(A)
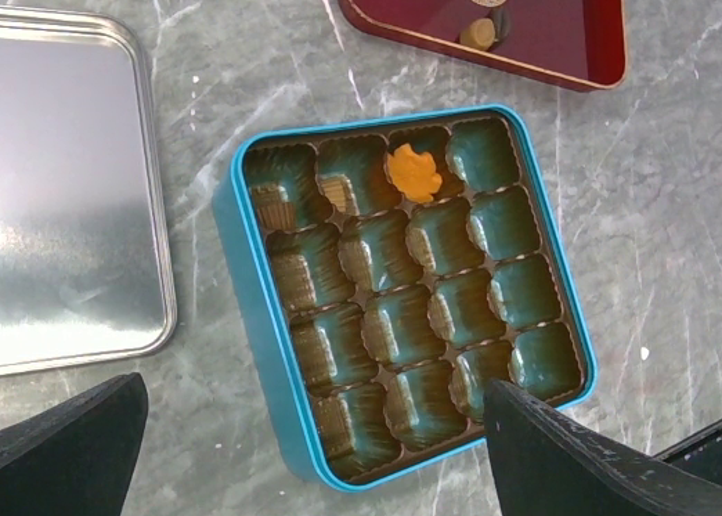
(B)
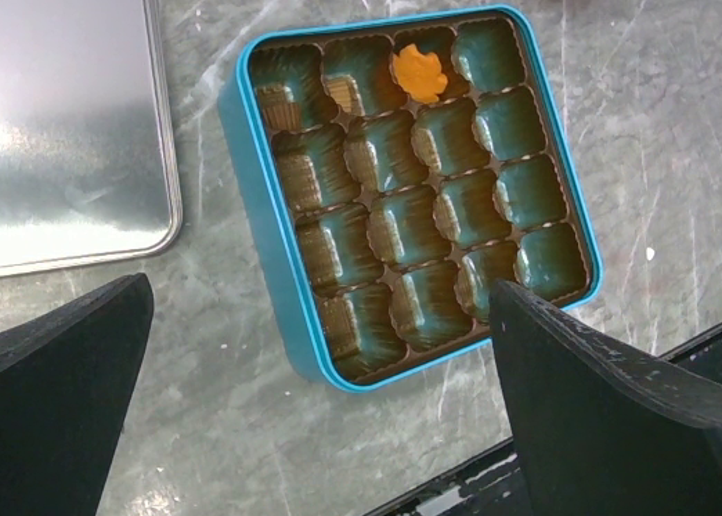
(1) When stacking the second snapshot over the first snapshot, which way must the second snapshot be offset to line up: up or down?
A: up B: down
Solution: B
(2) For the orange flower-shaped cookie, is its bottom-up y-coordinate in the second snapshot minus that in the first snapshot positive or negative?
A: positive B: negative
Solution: A
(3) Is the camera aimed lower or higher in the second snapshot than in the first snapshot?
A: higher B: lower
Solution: B
